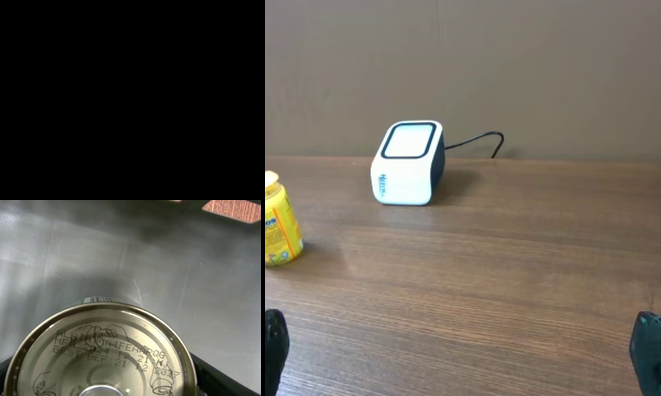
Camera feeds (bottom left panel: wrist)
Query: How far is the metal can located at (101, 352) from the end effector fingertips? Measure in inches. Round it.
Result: Around 1 in, I'd say.
